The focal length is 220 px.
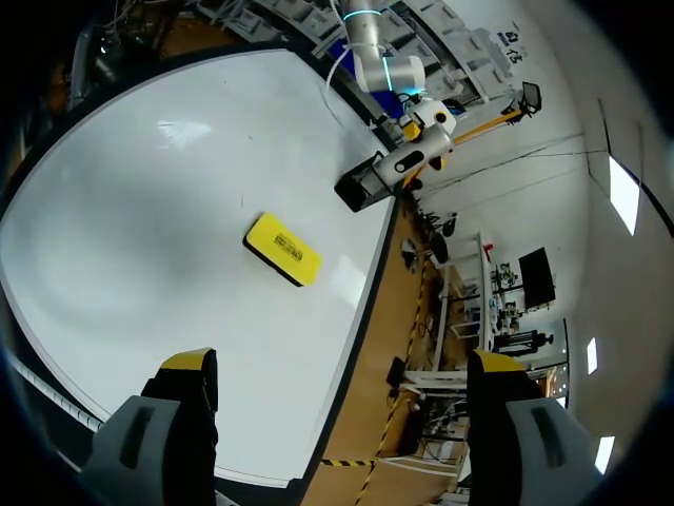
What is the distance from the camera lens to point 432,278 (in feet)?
8.483

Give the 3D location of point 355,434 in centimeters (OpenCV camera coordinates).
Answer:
(8.9, 122.7, 118.4)

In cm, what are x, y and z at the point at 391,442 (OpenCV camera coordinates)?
(41.8, 158.1, 138.9)

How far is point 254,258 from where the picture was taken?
276 millimetres

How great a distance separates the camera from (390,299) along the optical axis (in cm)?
183.0

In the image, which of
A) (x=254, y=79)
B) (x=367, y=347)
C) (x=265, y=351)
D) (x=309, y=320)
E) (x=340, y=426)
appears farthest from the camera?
(x=367, y=347)

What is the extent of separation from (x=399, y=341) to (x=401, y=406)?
2.042ft

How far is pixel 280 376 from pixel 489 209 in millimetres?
3015

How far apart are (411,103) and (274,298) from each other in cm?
46.3

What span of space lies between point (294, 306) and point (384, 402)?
163.9cm

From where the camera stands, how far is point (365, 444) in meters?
1.214

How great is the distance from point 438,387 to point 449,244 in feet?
6.519

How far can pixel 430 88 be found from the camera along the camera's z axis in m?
1.271

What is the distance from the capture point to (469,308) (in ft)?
11.532

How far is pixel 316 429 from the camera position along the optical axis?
10.19 inches

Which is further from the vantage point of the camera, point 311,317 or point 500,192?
point 500,192

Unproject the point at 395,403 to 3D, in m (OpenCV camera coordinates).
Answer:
(0.447, 1.226, 1.553)

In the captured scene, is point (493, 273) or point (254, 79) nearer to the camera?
point (254, 79)

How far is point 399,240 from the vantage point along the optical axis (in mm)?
2203

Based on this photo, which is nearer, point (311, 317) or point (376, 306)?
point (311, 317)

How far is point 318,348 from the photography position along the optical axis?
309mm

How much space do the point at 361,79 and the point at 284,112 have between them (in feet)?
0.706

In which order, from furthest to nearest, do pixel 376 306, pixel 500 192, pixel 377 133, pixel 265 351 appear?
pixel 500 192 → pixel 376 306 → pixel 377 133 → pixel 265 351
